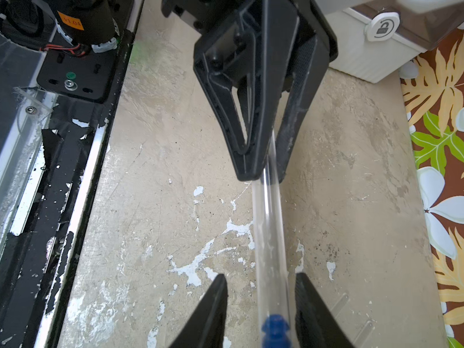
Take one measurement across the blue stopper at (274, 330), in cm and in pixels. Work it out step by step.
True span ≈ 1.1 cm
Edge pixels: (262, 331), (288, 330)
Apparent span = √((288 - 262)² + (331 - 330)²) = 26 px
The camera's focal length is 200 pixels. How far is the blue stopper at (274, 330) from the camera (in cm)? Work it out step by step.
Depth = focal length × true span / apparent span = 200 × 1.1 / 26 = 8.5 cm
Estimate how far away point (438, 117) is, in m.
0.55
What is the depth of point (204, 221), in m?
0.29
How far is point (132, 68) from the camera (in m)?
0.31
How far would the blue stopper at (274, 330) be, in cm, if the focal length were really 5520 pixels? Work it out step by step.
Depth = focal length × true span / apparent span = 5520 × 1.1 / 26 = 233.5 cm
